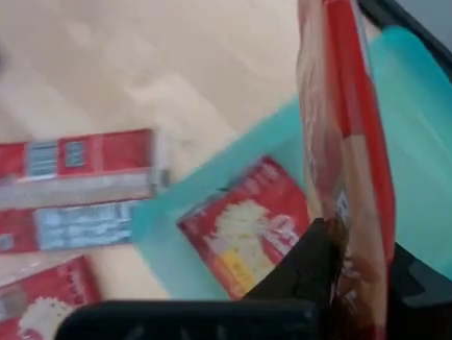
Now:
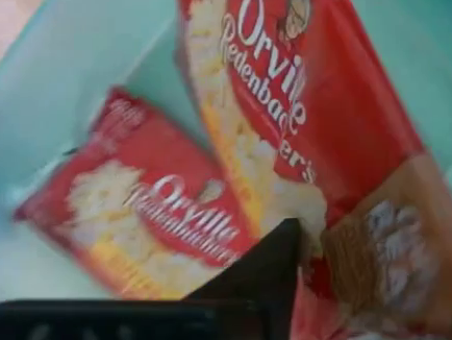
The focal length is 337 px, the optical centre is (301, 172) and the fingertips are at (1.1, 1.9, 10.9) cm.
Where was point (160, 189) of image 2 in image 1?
[279, 224]
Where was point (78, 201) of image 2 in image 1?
[221, 222]
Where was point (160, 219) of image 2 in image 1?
[274, 244]
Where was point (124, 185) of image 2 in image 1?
[256, 217]
